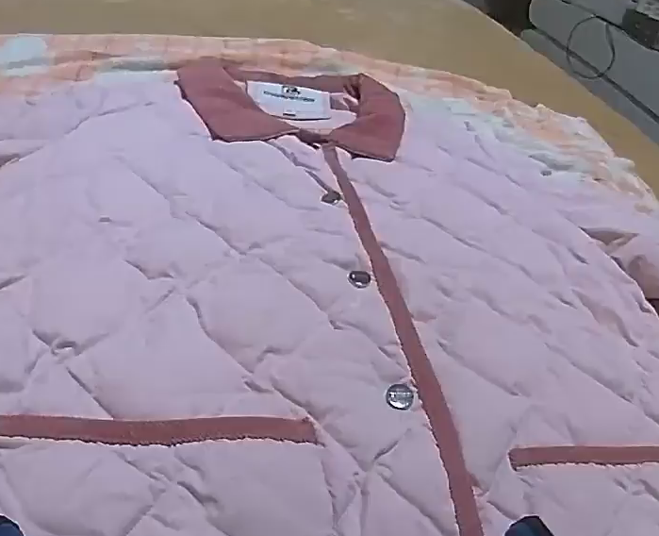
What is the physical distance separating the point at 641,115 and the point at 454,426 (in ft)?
6.001

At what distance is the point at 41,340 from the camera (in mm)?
253

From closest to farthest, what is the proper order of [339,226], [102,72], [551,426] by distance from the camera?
[551,426] < [339,226] < [102,72]

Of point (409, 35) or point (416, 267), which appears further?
point (409, 35)

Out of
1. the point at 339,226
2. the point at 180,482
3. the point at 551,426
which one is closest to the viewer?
the point at 180,482

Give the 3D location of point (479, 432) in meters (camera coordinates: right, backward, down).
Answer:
(0.076, -0.273, 0.079)

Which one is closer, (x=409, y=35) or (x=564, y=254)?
(x=564, y=254)

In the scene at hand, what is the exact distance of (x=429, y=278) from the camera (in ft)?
1.252

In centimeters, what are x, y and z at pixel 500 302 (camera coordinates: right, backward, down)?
(11.5, -38.1, 2.0)

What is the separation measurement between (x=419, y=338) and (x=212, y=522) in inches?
6.51

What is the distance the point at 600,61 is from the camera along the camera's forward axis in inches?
74.11

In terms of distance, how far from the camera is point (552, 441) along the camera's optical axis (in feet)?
0.914

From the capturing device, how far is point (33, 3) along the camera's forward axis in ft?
2.797

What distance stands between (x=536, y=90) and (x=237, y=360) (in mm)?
944

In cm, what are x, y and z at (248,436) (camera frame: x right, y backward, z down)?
(-3.3, -23.3, 7.0)

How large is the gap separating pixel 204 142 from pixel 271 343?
0.798 feet

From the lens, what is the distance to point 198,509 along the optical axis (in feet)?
0.659

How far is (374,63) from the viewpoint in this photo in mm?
793

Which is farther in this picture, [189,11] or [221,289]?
[189,11]

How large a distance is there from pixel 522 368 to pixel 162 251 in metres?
0.223

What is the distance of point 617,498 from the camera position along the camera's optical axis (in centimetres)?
25.2

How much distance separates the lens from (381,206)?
1.484 feet

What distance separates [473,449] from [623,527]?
0.290ft
